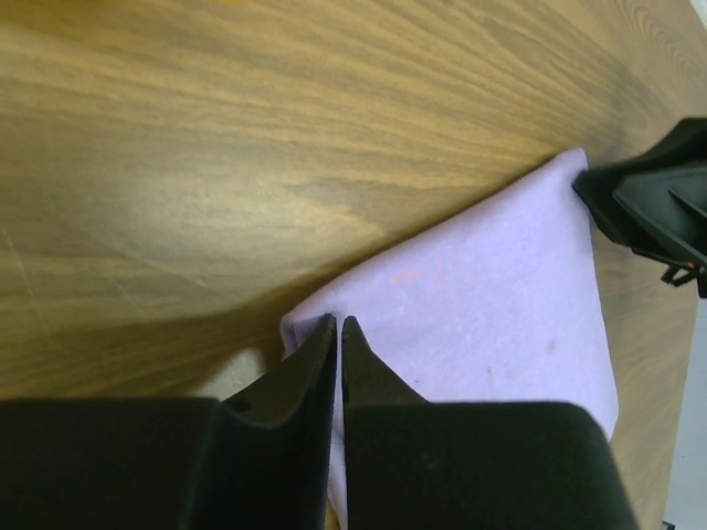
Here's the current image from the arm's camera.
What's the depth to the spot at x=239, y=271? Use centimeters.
about 14.2 centimeters

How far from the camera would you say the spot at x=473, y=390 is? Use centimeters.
about 22.2 centimeters

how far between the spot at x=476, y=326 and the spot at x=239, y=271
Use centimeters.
about 13.0 centimeters

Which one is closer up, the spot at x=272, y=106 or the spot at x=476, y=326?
the spot at x=272, y=106

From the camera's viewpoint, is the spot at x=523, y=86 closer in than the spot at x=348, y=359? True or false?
false

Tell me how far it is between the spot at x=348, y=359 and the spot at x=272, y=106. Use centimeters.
about 8.9 centimeters

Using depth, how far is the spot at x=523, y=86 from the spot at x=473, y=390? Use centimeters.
about 17.0 centimeters

